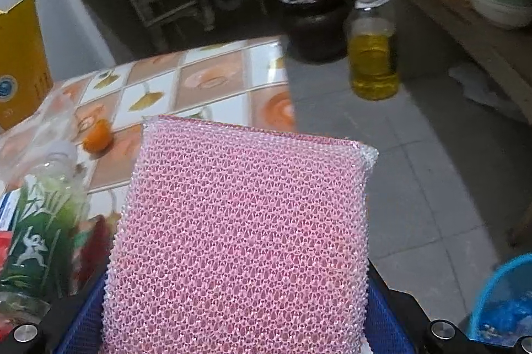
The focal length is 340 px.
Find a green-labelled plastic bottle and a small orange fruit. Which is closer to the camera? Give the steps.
Green-labelled plastic bottle: pixel (40, 233), depth ~ 25.4 cm
Small orange fruit: pixel (96, 135), depth ~ 38.0 cm
Depths: 25.4 < 38.0
Answer: green-labelled plastic bottle
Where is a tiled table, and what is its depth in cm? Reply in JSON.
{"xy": [211, 79], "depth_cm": 41.8}
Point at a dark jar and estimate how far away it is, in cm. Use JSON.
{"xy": [311, 18], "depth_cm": 101.1}
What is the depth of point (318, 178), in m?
0.104
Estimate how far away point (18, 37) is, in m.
0.136
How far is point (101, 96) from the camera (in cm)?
49.5
